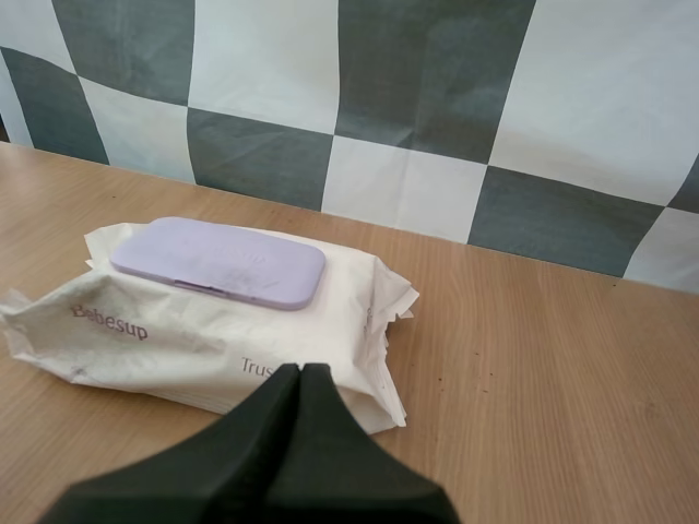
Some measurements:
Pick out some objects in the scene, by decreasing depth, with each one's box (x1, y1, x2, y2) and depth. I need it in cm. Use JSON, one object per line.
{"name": "checkered cloth", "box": [0, 0, 699, 293], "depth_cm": 36.4}
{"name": "white wet wipes pack", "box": [0, 224, 418, 432], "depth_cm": 22.8}

